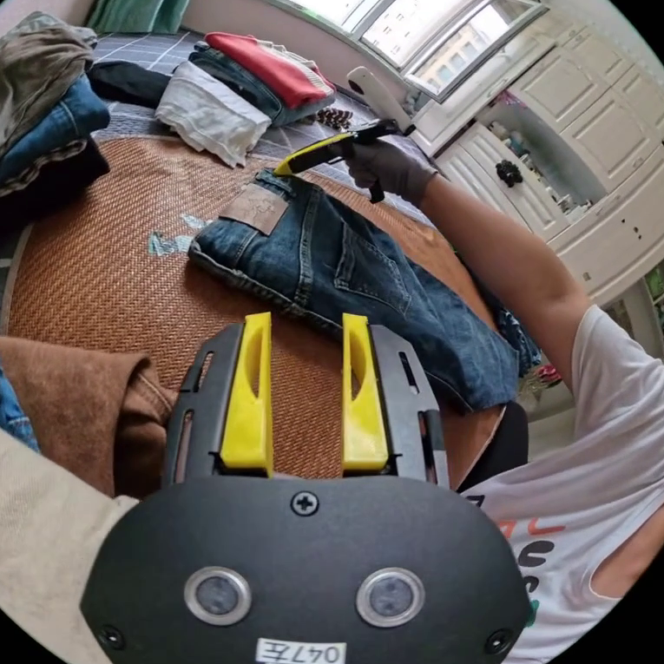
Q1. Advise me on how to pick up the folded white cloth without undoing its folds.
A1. Grip all of its layers together and lift it slowly while keeping it level.

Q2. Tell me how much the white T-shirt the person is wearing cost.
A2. I can't tell what the T-shirt cost, because its price can't be seen in the photo.

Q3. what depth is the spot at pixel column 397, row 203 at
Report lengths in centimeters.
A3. 99.2 cm

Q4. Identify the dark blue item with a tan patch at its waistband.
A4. It is a pair of denim jeans.

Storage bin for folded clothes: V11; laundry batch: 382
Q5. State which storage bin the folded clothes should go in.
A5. The folded clothes should go in storage bin V11.

